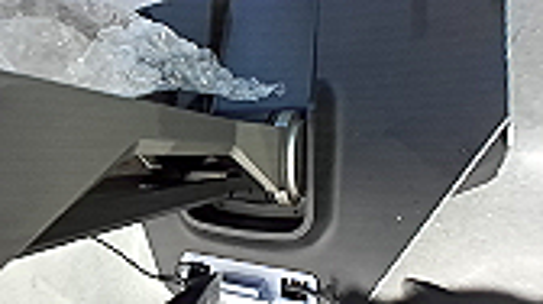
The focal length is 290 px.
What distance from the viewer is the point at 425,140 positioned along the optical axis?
362 mm

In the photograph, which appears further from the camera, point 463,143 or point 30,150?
point 463,143

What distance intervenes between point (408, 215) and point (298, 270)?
0.536 feet

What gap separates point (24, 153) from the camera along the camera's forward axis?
0.119 metres

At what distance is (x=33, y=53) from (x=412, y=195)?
1.357 ft

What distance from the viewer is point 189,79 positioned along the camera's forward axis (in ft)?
1.013

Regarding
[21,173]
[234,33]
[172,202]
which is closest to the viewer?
[21,173]

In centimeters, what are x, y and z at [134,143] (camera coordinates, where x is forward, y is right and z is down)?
(16.9, -7.9, -0.5)

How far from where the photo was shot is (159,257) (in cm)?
52.1

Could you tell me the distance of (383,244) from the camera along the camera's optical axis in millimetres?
374

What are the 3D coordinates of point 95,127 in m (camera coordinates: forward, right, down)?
(0.145, -0.087, -0.012)

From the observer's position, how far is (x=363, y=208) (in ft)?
1.250

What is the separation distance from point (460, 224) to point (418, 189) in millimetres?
358

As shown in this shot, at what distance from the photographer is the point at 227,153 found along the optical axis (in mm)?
266

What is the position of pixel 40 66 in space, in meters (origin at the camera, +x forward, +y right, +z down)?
(0.260, -0.204, -0.076)

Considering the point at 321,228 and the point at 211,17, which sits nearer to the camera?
the point at 321,228

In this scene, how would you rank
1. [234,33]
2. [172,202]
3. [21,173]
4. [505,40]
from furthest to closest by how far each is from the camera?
[234,33] > [505,40] > [172,202] > [21,173]

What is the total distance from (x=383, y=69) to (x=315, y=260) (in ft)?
0.887

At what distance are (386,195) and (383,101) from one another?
121 millimetres

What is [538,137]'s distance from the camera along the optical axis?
583 mm

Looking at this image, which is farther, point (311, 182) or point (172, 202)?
point (311, 182)

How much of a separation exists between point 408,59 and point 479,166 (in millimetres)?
153

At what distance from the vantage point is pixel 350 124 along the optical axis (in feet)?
1.265
